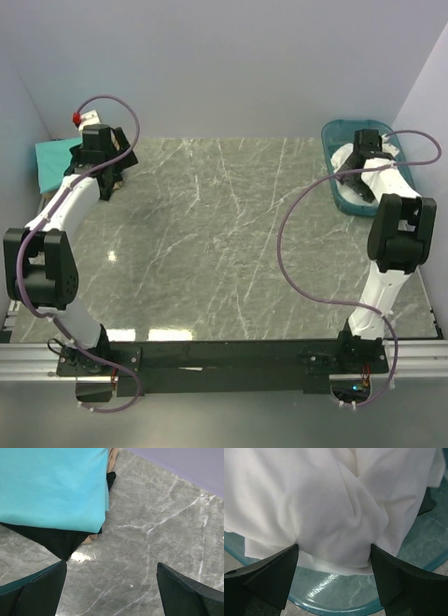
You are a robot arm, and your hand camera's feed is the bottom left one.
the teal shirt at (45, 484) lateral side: left
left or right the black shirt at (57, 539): left
